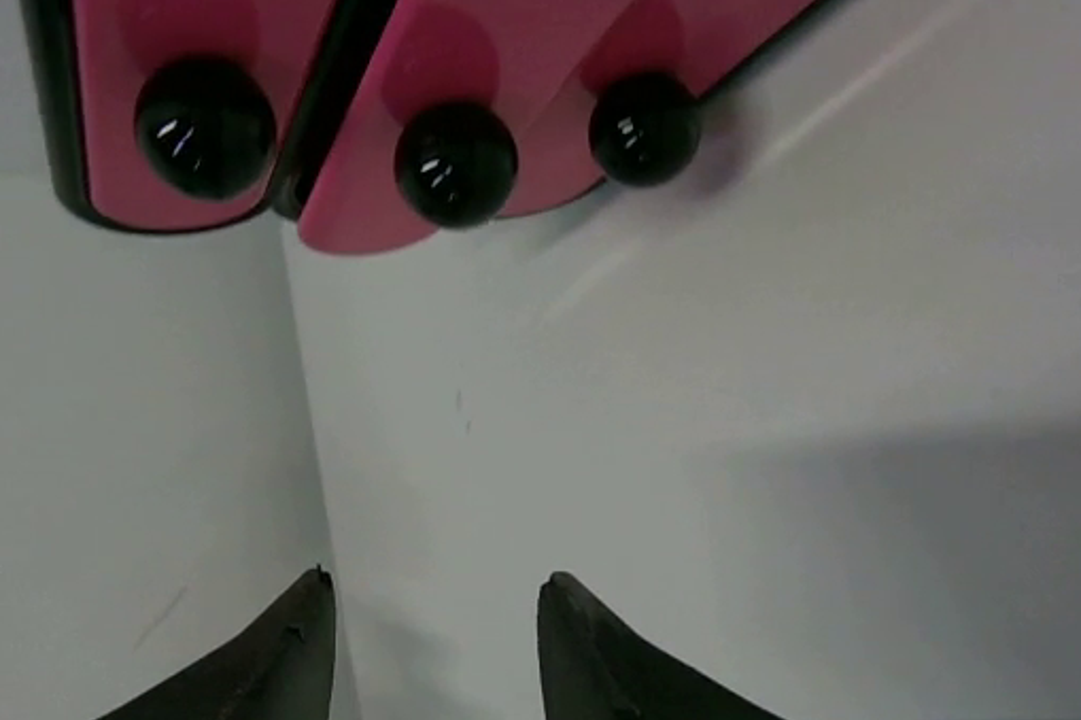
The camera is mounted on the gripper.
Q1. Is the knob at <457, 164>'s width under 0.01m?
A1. No.

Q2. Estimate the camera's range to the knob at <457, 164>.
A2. 0.197m.

